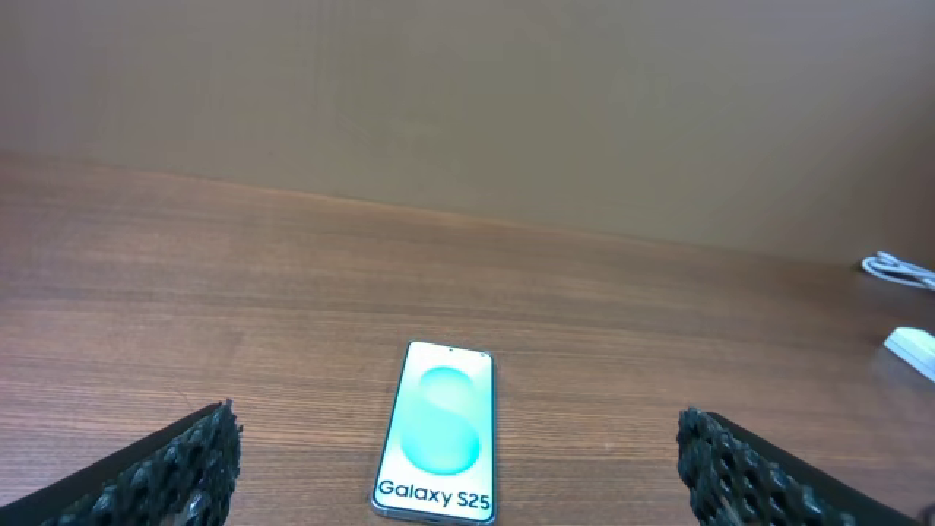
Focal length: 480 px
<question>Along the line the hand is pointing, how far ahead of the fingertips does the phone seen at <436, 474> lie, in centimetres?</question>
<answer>12.7 centimetres.</answer>
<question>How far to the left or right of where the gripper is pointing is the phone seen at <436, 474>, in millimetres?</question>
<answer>Left by 18 millimetres.</answer>
